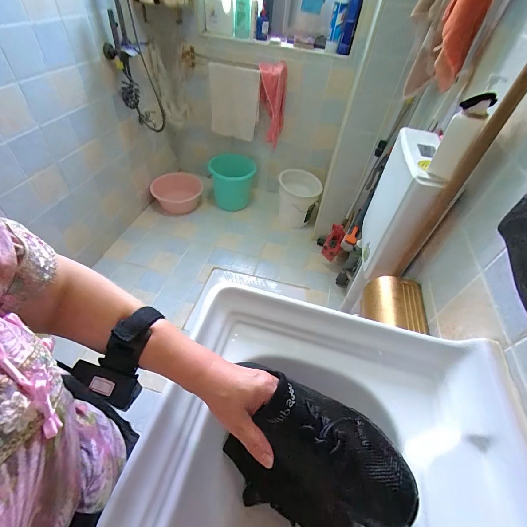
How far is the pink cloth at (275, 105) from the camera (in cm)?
156.4
